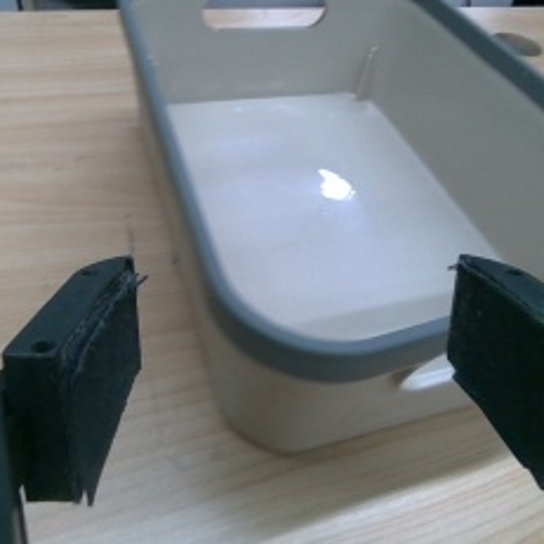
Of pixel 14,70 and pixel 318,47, pixel 14,70 is lower.
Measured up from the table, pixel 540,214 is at 41 mm.
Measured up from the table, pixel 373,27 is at 57 mm.
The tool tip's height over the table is 112 mm.
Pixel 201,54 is 39 mm above the table.
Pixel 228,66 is 30 mm above the table.
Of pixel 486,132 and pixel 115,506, pixel 486,132 is higher.
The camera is 201 mm above the table.
